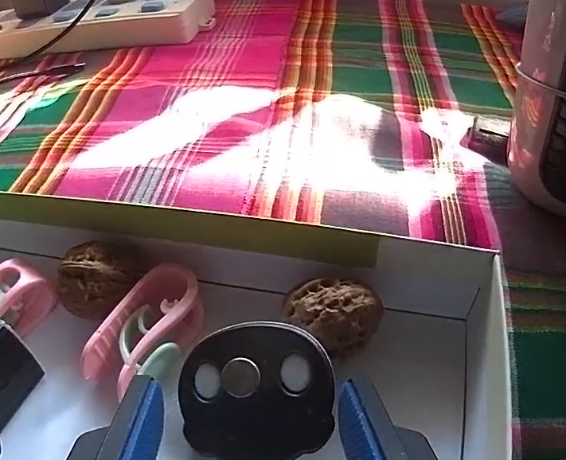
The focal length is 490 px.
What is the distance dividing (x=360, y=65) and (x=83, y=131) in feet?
0.577

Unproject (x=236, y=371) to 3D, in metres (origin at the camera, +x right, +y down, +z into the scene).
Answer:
(-0.012, 0.037, 0.123)

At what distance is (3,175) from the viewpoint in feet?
0.768

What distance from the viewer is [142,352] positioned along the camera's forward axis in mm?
137

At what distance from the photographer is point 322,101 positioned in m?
0.265

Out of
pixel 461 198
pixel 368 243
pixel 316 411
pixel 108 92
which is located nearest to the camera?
pixel 316 411

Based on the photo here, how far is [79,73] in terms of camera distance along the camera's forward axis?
314 mm

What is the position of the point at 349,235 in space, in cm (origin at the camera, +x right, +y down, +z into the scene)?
(2.0, 0.1, 14.6)

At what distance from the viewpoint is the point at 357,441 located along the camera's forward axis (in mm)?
98

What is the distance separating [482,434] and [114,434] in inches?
3.66

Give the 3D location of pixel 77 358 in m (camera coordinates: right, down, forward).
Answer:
(-0.071, 0.044, 0.154)

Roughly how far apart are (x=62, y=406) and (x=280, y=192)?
125 millimetres

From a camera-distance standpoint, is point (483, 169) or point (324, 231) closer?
point (324, 231)

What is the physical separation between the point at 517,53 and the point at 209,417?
33.6 centimetres

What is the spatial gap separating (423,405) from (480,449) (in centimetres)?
2.7

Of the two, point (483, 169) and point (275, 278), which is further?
point (483, 169)

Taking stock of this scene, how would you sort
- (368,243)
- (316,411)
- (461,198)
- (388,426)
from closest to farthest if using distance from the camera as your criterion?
1. (388,426)
2. (316,411)
3. (368,243)
4. (461,198)

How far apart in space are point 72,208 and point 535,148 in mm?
181

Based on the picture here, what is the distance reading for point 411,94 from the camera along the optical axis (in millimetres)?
275

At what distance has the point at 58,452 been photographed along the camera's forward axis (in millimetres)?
130

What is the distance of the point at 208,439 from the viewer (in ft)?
0.416

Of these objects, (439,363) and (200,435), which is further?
(439,363)

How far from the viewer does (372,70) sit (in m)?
0.298
